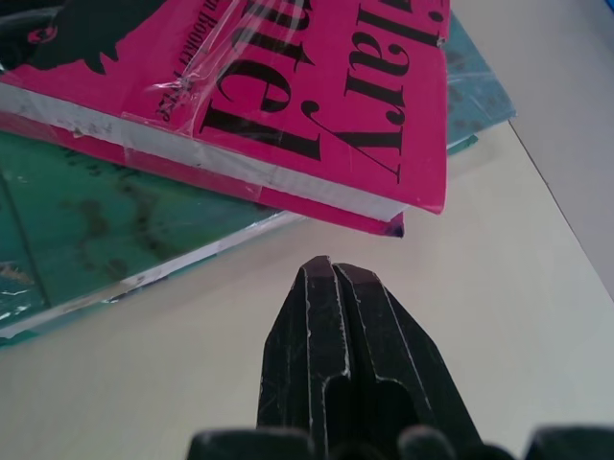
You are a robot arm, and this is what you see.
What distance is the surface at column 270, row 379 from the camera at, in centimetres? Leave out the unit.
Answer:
6.1
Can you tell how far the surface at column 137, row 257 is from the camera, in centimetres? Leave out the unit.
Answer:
12.6
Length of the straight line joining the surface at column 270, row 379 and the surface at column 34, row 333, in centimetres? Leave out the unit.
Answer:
10.0
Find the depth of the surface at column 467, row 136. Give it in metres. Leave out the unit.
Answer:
0.181
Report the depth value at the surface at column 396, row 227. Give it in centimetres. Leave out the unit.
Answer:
15.1
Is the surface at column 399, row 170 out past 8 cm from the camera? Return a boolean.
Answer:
True
